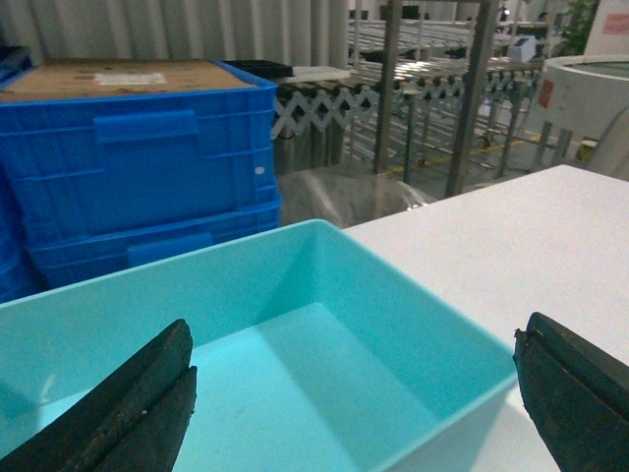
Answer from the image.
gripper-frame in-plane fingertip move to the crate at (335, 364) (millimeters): 6 to the right, then 208 down
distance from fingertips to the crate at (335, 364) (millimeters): 277
